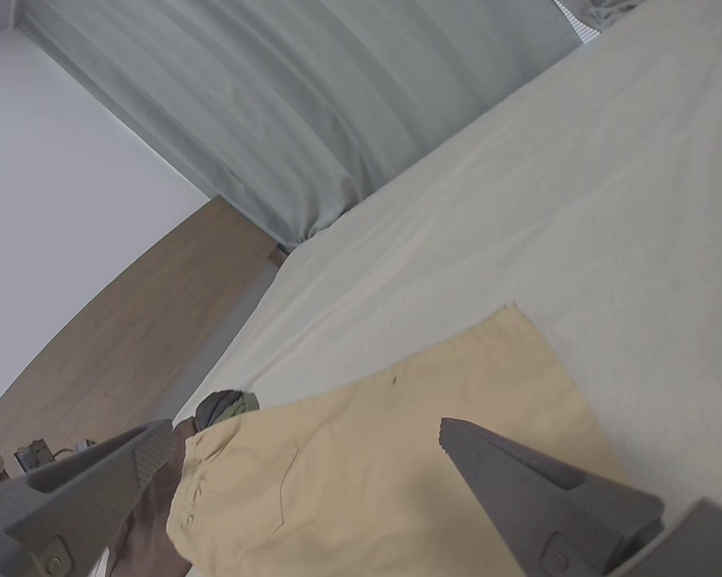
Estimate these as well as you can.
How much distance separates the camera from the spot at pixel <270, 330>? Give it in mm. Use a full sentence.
From the lens, the spot at pixel <270, 330> is about 733 mm away.
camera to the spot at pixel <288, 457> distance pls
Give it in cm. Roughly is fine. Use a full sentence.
The distance between the lens and the spot at pixel <288, 457> is 29 cm.
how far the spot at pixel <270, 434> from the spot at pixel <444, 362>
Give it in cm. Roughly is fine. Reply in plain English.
Straight-line distance, the spot at pixel <270, 434> to the spot at pixel <444, 362>: 24 cm.
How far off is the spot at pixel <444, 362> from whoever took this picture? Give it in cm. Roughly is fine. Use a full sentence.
The range from the camera to the spot at pixel <444, 362> is 27 cm.
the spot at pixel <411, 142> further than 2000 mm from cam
no
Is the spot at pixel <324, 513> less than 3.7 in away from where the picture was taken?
no
